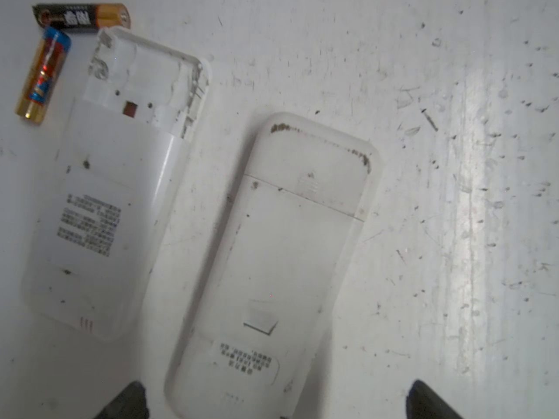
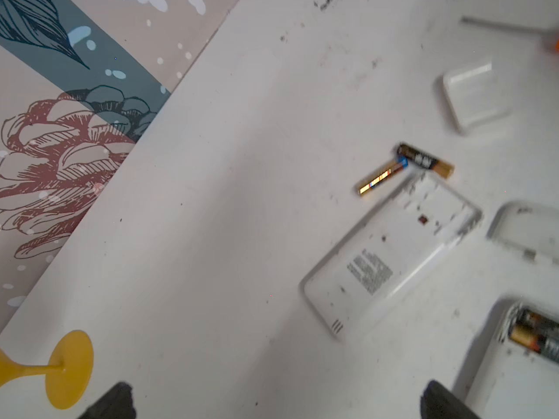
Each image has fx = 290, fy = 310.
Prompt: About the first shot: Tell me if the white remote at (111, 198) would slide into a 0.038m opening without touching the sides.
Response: Nope.

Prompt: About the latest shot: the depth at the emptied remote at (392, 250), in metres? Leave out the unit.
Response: 0.20

